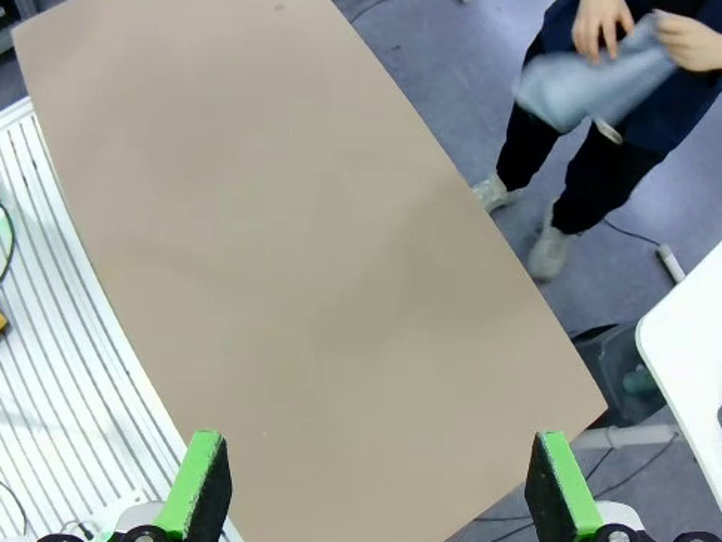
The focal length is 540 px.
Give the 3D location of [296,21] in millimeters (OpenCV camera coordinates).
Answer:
(-123, -479, 953)

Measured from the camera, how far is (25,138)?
92.8cm

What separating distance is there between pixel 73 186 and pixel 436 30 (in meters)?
1.856

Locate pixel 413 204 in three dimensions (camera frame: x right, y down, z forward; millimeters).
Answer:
(86, -109, 872)

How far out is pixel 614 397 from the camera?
1342 millimetres

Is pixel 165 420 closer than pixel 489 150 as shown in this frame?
Yes

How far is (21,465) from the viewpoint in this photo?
747 millimetres

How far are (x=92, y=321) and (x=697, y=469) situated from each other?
2159 mm

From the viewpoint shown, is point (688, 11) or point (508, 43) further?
point (508, 43)

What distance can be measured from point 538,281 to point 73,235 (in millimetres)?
1535

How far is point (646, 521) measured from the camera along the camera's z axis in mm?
1668

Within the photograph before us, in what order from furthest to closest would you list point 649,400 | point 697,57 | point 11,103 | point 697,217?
point 697,217, point 11,103, point 649,400, point 697,57

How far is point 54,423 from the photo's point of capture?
0.783 m

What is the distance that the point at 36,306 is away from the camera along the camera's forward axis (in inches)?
32.99

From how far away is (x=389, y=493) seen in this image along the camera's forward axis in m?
0.721

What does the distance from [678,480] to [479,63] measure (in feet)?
6.252

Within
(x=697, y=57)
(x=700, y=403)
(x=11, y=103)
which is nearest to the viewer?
(x=697, y=57)

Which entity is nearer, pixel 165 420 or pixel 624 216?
pixel 165 420

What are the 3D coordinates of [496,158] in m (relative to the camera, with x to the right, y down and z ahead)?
(0.525, -0.442, 2.019)

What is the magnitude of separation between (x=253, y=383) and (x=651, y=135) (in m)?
0.979

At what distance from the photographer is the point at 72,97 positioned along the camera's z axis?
82.2 cm

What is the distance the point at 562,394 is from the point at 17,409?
923mm

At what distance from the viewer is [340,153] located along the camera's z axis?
87.5cm
